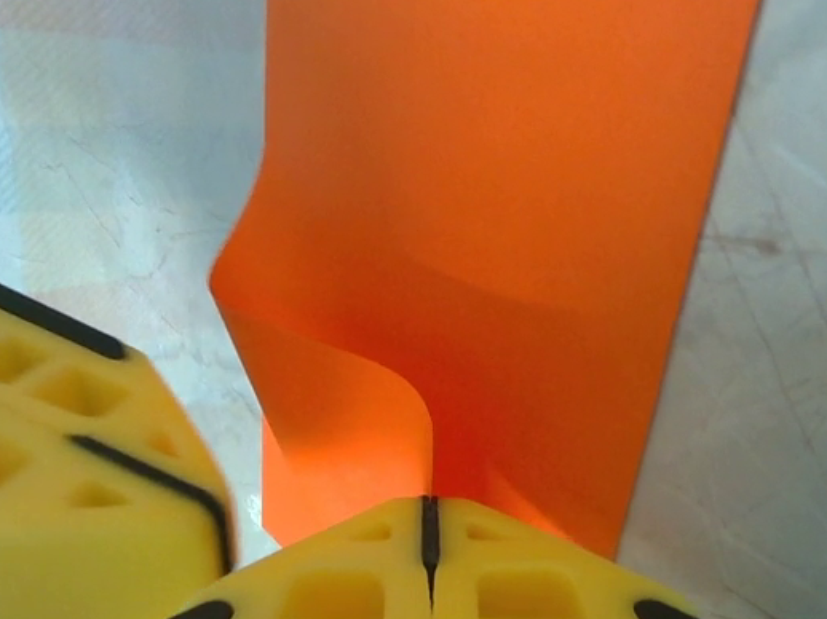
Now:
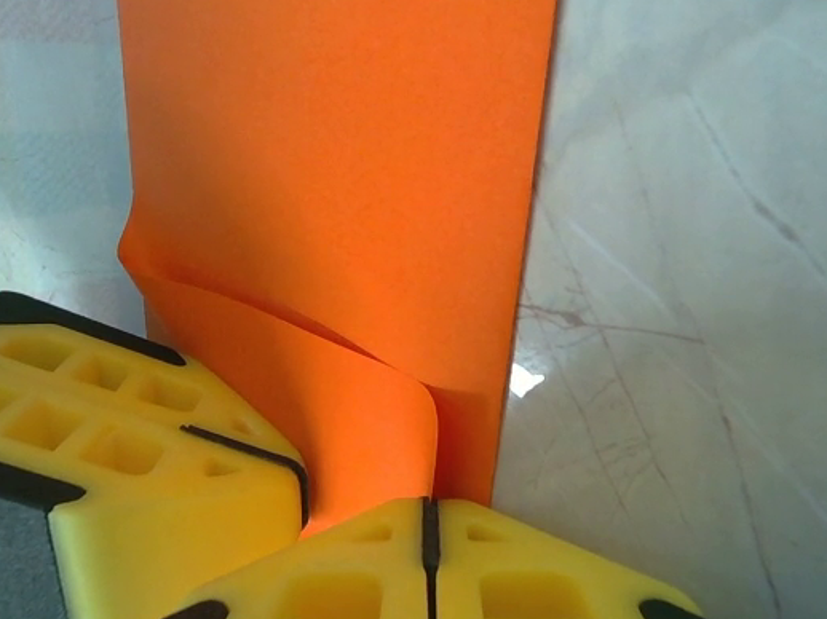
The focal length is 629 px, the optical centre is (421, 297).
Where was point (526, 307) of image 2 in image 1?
[710, 238]
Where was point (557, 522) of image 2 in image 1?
[728, 467]
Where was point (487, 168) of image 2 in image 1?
[679, 94]
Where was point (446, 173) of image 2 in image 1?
[628, 102]
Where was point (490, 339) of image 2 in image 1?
[665, 273]
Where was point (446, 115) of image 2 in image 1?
[634, 42]
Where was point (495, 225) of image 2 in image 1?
[683, 153]
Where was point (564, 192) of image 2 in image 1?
[769, 113]
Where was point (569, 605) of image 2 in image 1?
on the gripper
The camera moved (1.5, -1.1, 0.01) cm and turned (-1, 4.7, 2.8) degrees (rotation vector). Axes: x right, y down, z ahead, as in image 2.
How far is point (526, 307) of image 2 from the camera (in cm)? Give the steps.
Same point in image 1: (710, 238)
Lens distortion: small
Without the rotation = (710, 238) rotated by (1, -4.7, -2.8) degrees = (647, 217)
Parallax in x = 647 - 526 = 121 px
Pixels from centre = 647 - 421 = 226 px
Depth = (focal length · move right - pixels from centre · move ahead) / parallax = (629 · 1.5 - 226 · 0.01) / 121 = (943.5 - 2.26) / 121 = 941.24 / 121 = 7.8 cm
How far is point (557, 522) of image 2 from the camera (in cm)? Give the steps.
Same point in image 1: (728, 467)
Lens distortion: small
Without the rotation = (728, 467) rotated by (1, -4.7, -2.8) degrees = (673, 436)
Parallax in x = 673 - 557 = 116 px
Pixels from centre = 673 - 421 = 252 px
Depth = (focal length · move right - pixels from centre · move ahead) / parallax = (629 · 1.5 - 252 · 0.01) / 116 = (943.5 - 2.52) / 116 = 940.98 / 116 = 8.1 cm
